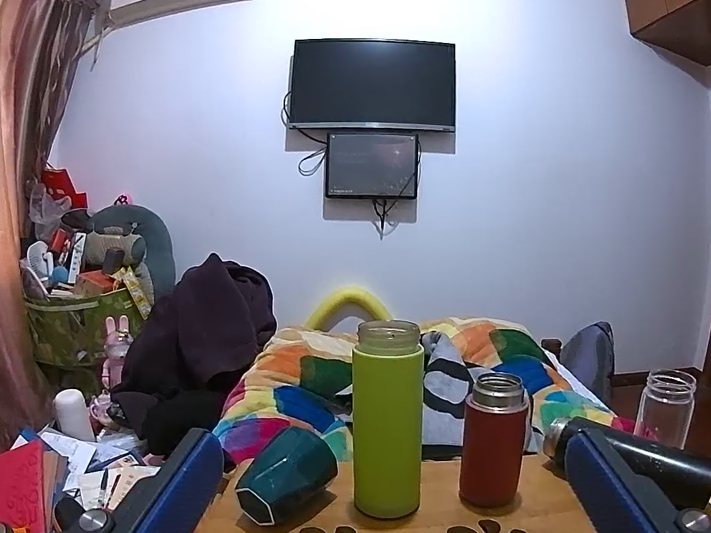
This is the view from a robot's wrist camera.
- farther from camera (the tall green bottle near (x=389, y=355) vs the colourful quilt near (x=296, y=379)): the colourful quilt
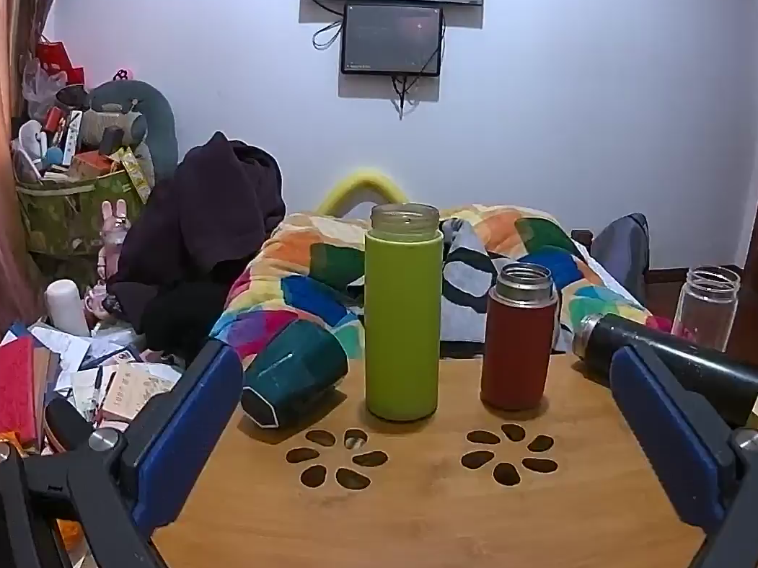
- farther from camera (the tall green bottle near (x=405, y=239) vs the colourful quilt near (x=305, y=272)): the colourful quilt
